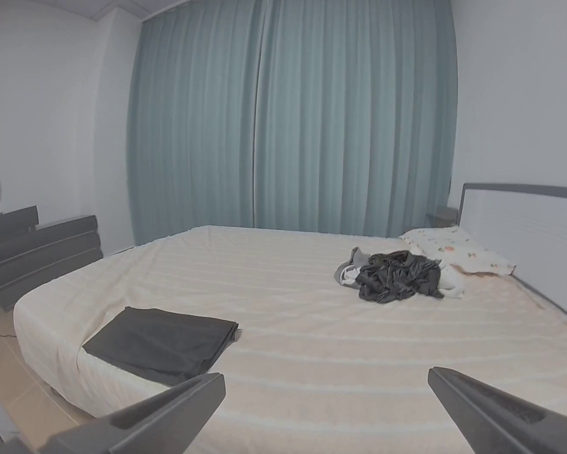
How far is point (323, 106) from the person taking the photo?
1772 millimetres

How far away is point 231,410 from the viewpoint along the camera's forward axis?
0.285 m

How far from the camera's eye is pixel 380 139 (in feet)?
5.555

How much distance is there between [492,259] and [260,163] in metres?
1.846

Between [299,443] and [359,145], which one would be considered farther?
[359,145]

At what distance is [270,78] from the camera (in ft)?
6.043

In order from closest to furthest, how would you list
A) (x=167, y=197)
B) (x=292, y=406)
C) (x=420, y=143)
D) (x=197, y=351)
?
(x=292, y=406)
(x=197, y=351)
(x=420, y=143)
(x=167, y=197)

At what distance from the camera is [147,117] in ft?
7.387

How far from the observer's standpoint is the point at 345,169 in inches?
71.48

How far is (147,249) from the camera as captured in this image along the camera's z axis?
3.867 ft

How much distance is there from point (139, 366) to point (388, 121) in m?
2.060

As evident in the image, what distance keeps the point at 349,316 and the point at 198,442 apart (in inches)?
17.75

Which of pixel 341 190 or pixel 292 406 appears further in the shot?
pixel 341 190

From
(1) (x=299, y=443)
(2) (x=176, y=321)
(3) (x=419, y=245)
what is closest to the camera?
(1) (x=299, y=443)

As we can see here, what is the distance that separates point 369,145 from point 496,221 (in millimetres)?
1140

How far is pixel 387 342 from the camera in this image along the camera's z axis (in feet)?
1.410

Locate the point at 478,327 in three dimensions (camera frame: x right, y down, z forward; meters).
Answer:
(0.524, 0.258, 0.419)

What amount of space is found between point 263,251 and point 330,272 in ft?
1.354

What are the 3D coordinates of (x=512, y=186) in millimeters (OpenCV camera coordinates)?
(1104, -258, 761)

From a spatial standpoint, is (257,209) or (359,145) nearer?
(359,145)

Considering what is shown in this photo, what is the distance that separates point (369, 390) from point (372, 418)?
5.9 cm

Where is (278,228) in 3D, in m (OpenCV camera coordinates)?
(-0.042, 0.015, 2.066)

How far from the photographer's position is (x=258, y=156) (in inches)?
78.76
